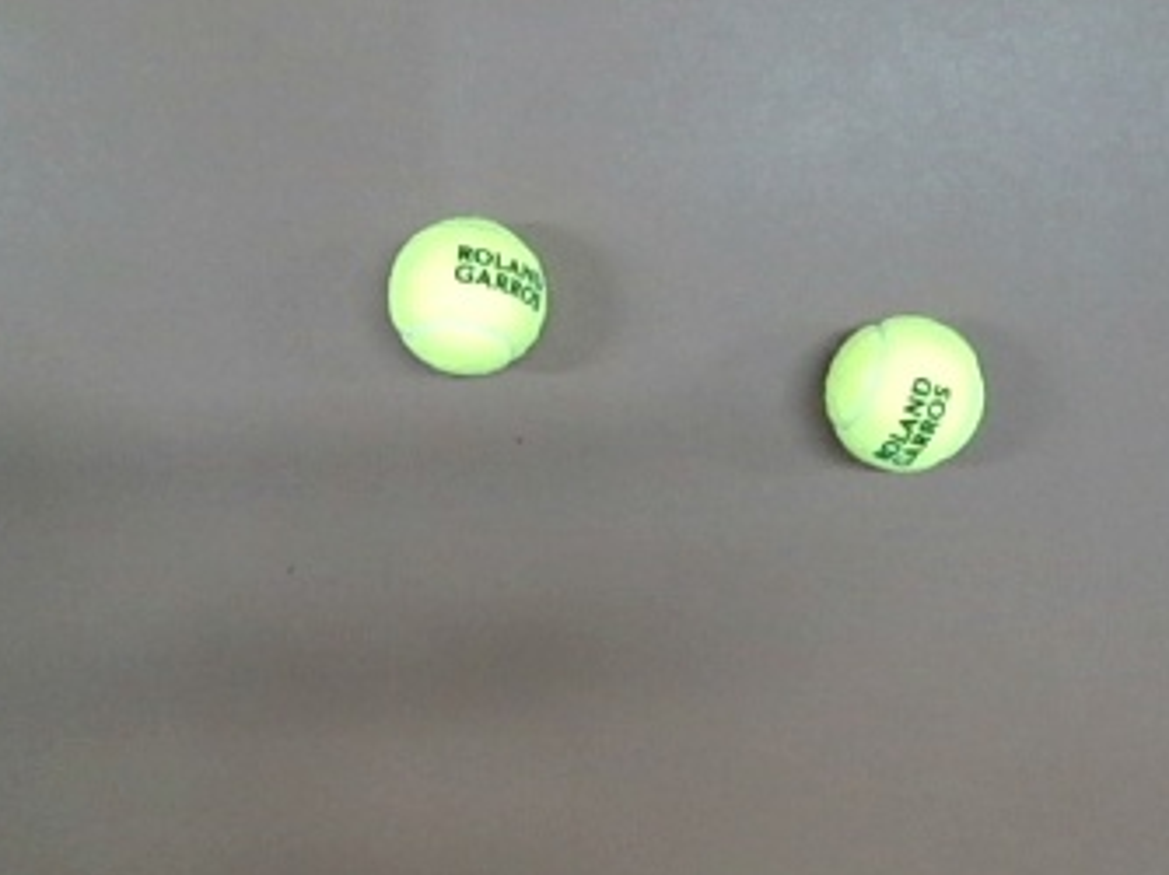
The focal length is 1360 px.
<question>How far should the jaws open to grab the yellow-green tennis ball located at [463, 274]? Answer in centimeters.</question>
<answer>6.5 centimeters</answer>
<question>Find the depth of the yellow-green tennis ball located at [463, 274]. Answer in centimeters.</question>
<answer>56.5 centimeters</answer>
